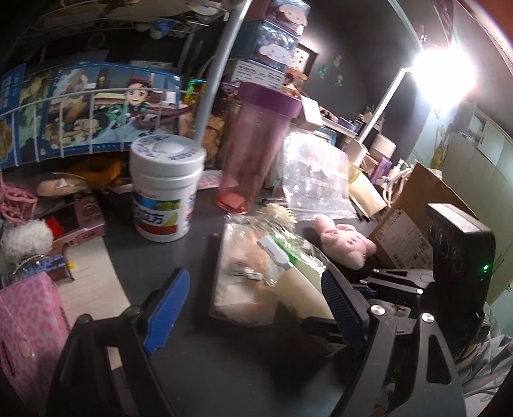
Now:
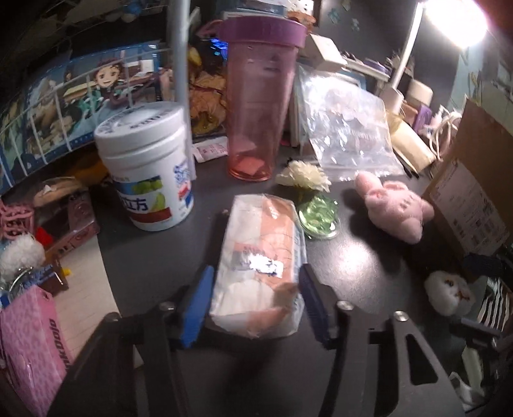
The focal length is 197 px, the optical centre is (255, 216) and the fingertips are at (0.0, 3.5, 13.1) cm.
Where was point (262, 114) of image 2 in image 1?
[253, 163]
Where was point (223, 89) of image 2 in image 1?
[220, 130]
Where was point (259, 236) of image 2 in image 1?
[246, 254]
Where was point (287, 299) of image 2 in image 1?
[268, 298]
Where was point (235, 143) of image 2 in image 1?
[227, 181]
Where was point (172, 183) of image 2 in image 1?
[185, 206]
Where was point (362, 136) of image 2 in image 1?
[324, 185]
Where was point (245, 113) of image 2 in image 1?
[241, 160]
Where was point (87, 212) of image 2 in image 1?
[97, 214]
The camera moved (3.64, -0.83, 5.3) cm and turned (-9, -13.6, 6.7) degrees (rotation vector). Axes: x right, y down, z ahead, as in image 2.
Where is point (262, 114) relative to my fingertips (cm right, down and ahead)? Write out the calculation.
Same point in image 1: (253, 163)
Lens distortion: large, but it has little effect on this depth
Corrected for the turn = (253, 163) rotated by (9, 13.6, -6.7) degrees = (293, 124)
Parallax in x = 293 - 262 = 31 px
Pixels from centre = 293 - 255 = 38 px
Depth = (focal length * move right - pixels from centre * move ahead) / parallax = (197 * 3.64 - 38 * 5.3) / 31 = (717.08 - 201.4) / 31 = 515.68 / 31 = 16.6 cm
Right of the camera ≈ 0.6 cm
Down from the camera ≈ -9.5 cm
From the fingertips = (right, down, depth) - fingertips = (0.6, -9.5, 16.6) - (0.0, 3.5, 13.1) = (0.6, -13.0, 3.5) cm
Between the fingers? no
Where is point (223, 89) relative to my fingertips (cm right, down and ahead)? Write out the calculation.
Same point in image 1: (220, 130)
Lens distortion: large, but it has little effect on this depth
Corrected for the turn = (220, 130) rotated by (9, 13.6, -6.7) degrees = (254, 95)
Parallax in x = 254 - 223 = 31 px
Pixels from centre = 254 - 255 = -1 px
Depth = (focal length * move right - pixels from centre * move ahead) / parallax = (197 * 3.64 - (-1) * 5.3) / 31 = (717.08 - (-5.3)) / 31 = 722.38 / 31 = 23.3 cm
Right of the camera ≈ -4.5 cm
Down from the camera ≈ -17.8 cm
From the fingertips = (right, down, depth) - fingertips = (-4.5, -17.8, 23.3) - (0.0, 3.5, 13.1) = (-4.5, -21.3, 10.2) cm
Between the fingers? no
